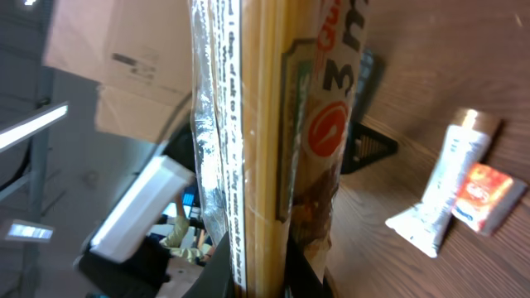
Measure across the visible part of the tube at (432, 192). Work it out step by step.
Actual size ≈ 20.1 cm
Endpoints: (410, 241), (472, 109)
Apparent size = √((472 - 410)² + (241 - 109)²) = 146 px
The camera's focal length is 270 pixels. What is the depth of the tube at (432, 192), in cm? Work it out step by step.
Distance = focal length × actual size / apparent size = 270 × 20.1 / 146 = 37.2 cm
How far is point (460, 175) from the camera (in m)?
0.34
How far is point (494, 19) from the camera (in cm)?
39.3
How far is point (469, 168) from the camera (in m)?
0.34
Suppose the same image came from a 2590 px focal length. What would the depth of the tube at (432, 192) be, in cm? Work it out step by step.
Distance = focal length × actual size / apparent size = 2590 × 20.1 / 146 = 356.6 cm
